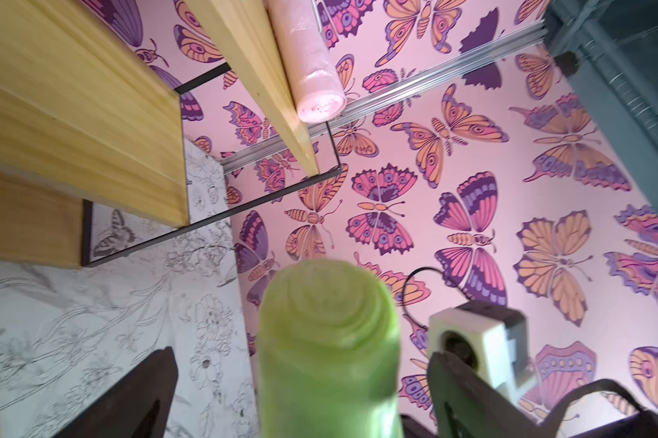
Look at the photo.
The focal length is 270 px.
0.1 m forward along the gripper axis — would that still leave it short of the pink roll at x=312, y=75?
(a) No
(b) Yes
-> (b) Yes
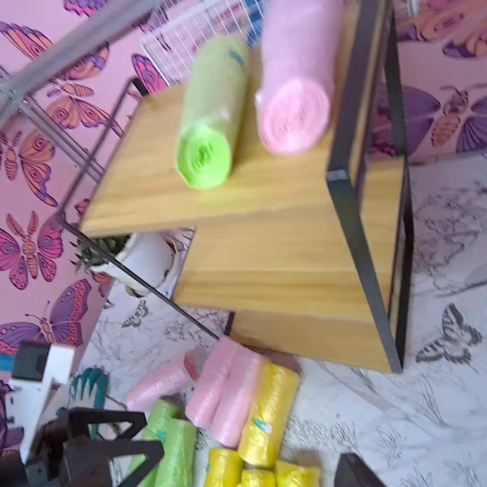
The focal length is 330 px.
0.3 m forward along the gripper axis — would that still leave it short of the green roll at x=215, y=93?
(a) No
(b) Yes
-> (a) No
